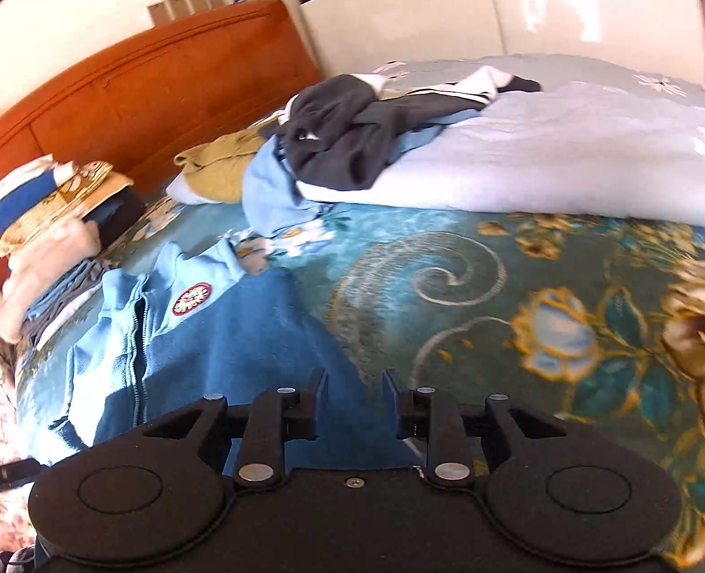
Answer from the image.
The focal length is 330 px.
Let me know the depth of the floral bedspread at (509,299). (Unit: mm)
approx. 245 mm

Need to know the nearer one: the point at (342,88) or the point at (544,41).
the point at (342,88)

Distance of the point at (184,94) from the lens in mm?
approx. 1003 mm

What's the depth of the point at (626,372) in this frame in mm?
approx. 160 mm

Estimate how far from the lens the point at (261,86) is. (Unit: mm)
approx. 1262 mm

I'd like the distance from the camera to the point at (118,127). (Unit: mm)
approx. 841 mm

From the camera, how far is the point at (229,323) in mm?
approx. 292 mm

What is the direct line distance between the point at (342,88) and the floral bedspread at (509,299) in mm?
approx. 390 mm

